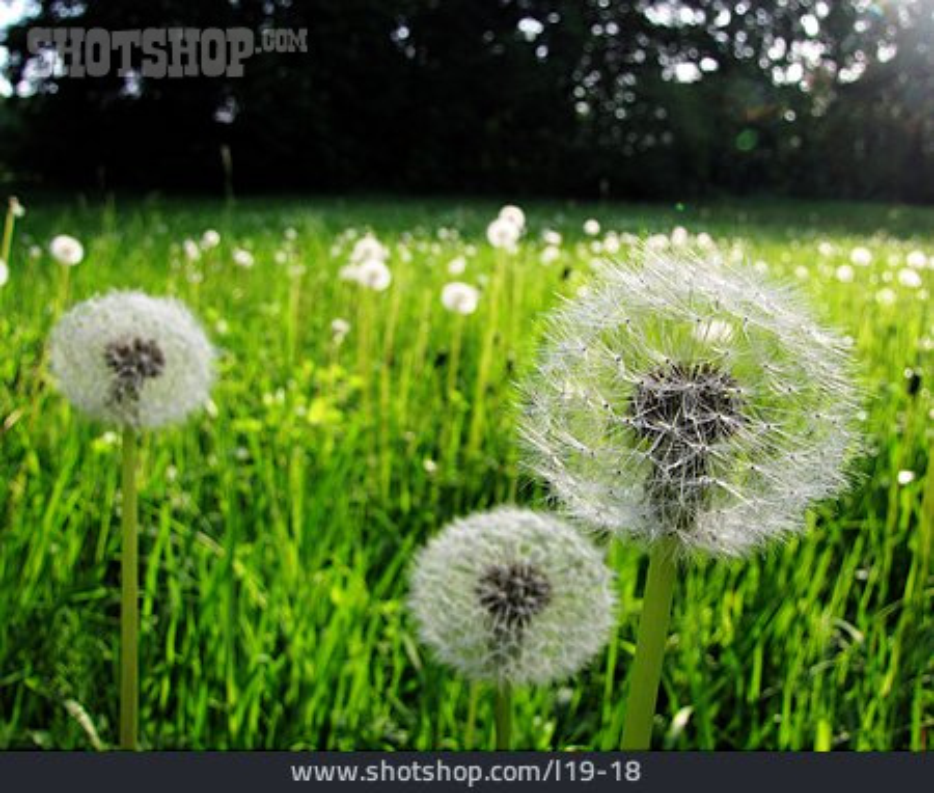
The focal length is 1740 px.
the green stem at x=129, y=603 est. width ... 4 mm
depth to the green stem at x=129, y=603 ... 462 mm
